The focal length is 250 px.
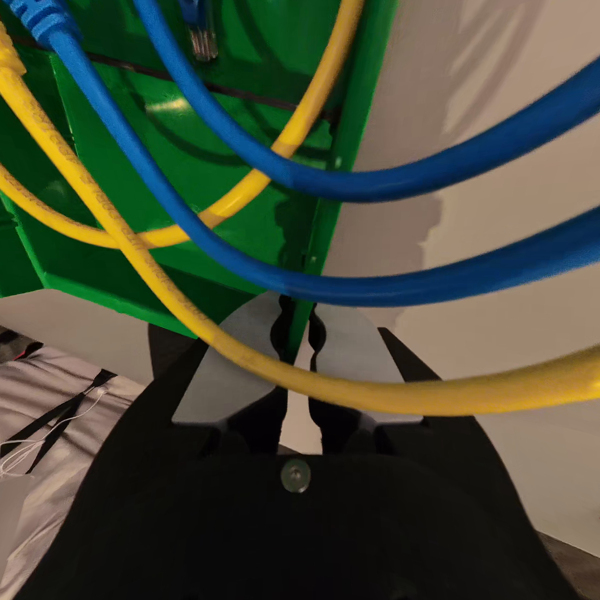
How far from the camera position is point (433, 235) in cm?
15.2

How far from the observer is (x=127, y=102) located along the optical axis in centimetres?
14.4

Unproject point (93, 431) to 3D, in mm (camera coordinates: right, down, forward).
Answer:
(-309, 197, 377)

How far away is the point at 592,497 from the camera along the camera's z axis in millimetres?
240

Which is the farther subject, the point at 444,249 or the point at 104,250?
the point at 104,250

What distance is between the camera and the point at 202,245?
0.068 m

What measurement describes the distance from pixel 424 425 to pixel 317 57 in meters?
0.151

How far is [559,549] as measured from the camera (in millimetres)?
1493

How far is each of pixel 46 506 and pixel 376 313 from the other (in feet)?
1.518

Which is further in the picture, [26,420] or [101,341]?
[26,420]

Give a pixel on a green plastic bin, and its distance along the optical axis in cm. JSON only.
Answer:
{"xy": [201, 168], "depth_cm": 15.9}

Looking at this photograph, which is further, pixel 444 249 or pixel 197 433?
pixel 444 249

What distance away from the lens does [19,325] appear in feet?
1.155

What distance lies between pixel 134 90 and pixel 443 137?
168 millimetres

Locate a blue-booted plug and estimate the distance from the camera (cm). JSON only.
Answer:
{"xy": [202, 42], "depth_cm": 11.3}

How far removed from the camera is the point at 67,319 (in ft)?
1.025

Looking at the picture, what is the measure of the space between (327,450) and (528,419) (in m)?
0.189

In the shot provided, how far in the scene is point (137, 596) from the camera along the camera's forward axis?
0.121 feet

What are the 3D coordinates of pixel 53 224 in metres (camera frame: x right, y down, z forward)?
(-0.084, -0.026, 0.086)
